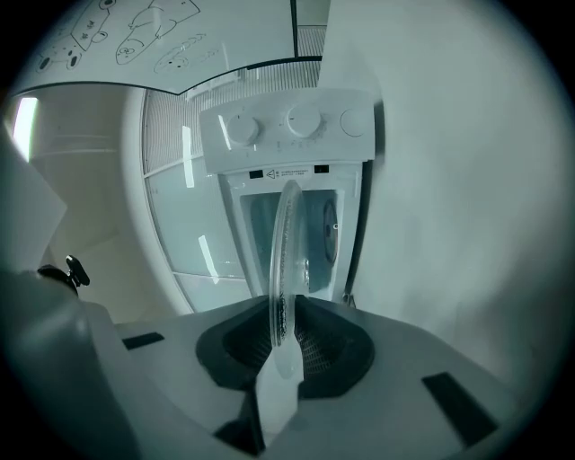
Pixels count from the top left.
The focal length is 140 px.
Q1. Where along the depth axis is the surface at (191, 298), counting from the camera?
A1. 147.7 centimetres

Q2. Find the distance between the surface at (191, 298) and the surface at (373, 145).
A2. 219.1 centimetres

Q3. Distance of the surface at (373, 145) from the lens?
A3. 14.3 centimetres

Q4. How far back from the lens is the surface at (170, 187)?
A4. 98.2 centimetres

Q5. Range to the surface at (336, 141)?
A5. 14.7 centimetres

Q6. Find the real distance, not the image one, between the surface at (170, 191) and the surface at (358, 305).
A6. 153.1 centimetres

